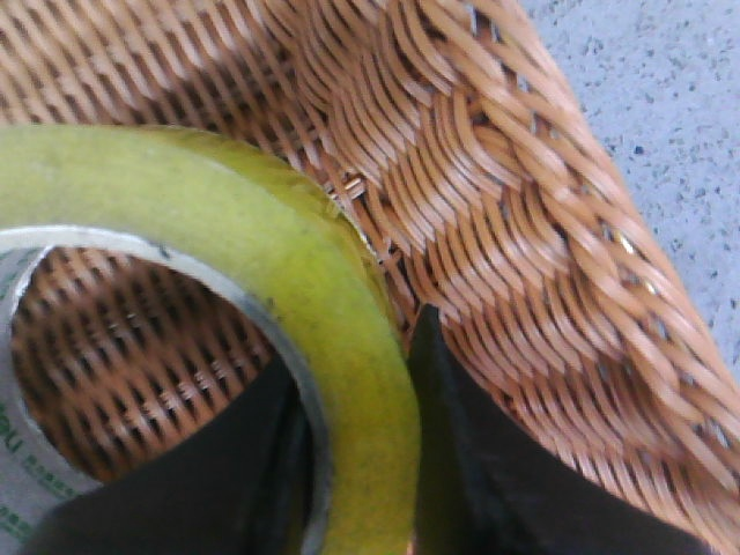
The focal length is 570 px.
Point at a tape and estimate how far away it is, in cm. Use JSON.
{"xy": [193, 202], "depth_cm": 8.4}
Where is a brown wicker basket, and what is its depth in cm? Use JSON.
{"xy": [430, 112], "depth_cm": 12.8}
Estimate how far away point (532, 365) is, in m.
0.137
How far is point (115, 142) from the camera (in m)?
0.083
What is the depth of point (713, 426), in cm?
10.8
